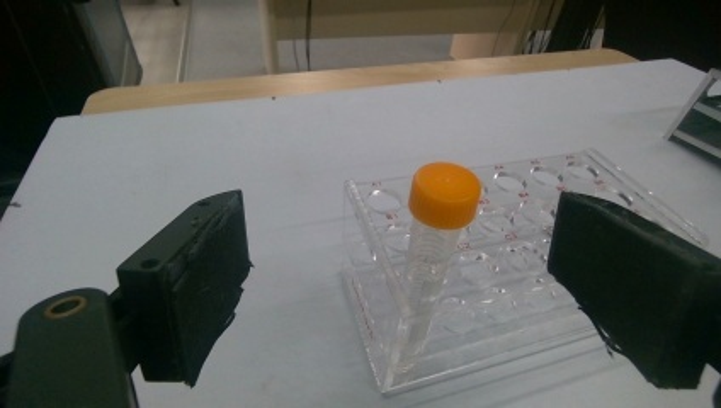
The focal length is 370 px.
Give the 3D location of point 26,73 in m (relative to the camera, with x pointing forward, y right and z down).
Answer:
(0.992, -0.903, -0.353)

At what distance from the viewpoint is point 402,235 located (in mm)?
164

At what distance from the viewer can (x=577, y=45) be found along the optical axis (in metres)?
1.387

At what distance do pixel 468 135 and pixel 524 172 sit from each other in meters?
0.167

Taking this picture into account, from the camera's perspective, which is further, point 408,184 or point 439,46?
point 439,46

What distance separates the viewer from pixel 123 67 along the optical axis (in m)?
1.482

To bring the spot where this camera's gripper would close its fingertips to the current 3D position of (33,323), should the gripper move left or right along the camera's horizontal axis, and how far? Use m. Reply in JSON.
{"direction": "left", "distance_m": 0.060}

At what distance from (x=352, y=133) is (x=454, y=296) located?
0.238m

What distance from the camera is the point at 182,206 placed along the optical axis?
0.877 ft

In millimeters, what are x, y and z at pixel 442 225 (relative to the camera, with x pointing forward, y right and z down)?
(110, 25, 6)

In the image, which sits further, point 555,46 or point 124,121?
point 555,46

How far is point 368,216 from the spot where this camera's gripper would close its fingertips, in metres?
0.058

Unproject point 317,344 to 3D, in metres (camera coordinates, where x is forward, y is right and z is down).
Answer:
(0.197, -0.023, 0.075)

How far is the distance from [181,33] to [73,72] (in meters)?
1.585

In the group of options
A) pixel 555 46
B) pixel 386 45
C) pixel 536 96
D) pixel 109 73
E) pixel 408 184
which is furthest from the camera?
pixel 386 45

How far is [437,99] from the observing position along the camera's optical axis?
1.361ft

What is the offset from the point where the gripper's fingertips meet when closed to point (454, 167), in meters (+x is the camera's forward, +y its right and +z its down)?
(0.005, 0.020, -0.014)

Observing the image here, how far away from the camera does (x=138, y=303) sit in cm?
6.4

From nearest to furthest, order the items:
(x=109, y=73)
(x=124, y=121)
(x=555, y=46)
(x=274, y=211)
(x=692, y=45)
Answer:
(x=274, y=211) < (x=124, y=121) < (x=692, y=45) < (x=109, y=73) < (x=555, y=46)

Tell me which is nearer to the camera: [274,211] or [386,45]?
[274,211]

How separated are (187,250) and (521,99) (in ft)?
1.441

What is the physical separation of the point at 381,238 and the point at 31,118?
52.85 inches

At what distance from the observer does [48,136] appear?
0.321 m

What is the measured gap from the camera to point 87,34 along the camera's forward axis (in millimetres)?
1139

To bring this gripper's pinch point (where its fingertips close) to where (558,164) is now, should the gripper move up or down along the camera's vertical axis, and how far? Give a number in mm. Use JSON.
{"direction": "up", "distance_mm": 25}

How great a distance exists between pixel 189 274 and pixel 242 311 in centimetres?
15.2

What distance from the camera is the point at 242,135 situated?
1.113ft
